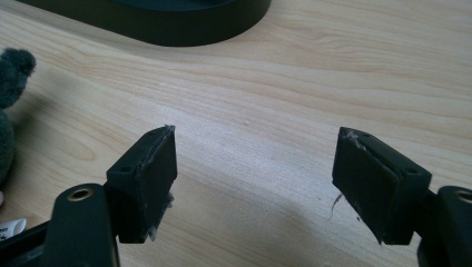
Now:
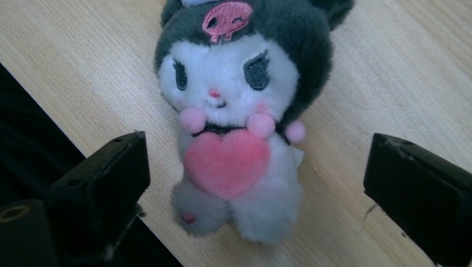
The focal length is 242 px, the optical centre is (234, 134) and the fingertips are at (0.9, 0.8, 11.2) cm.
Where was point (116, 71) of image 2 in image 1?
out of view
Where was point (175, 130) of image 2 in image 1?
out of view
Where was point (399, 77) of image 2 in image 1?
[120, 127]
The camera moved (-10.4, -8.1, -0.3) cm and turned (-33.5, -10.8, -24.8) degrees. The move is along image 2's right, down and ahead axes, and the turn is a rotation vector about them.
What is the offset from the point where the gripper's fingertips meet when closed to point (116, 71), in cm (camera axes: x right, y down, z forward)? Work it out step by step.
Same point in image 1: out of view, so can't triangulate
Depth ≈ 13.7 cm
Right of the camera = (x - centre x) * depth / focal length = (116 - 234) * 13.7 / 242 = -6.7 cm
Down from the camera = (y - centre y) * depth / focal length = (71 - 134) * 13.7 / 242 = -3.6 cm
Offset = (right, down, depth) - fingertips = (-6.7, -3.6, 13.7) - (0.9, 0.8, 11.2) = (-7.6, -4.4, 2.5) cm
Between the fingers? no
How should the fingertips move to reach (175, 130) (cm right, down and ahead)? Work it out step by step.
Same point in image 1: out of view, so can't triangulate
Depth ≈ 13.6 cm
Right of the camera = (x - centre x) * depth / focal length = (175 - 234) * 13.6 / 242 = -3.3 cm
Down from the camera = (y - centre y) * depth / focal length = (130 - 134) * 13.6 / 242 = -0.2 cm
Offset = (right, down, depth) - fingertips = (-3.3, -0.2, 13.6) - (0.9, 0.8, 11.2) = (-4.2, -1.0, 2.4) cm
Between the fingers? no
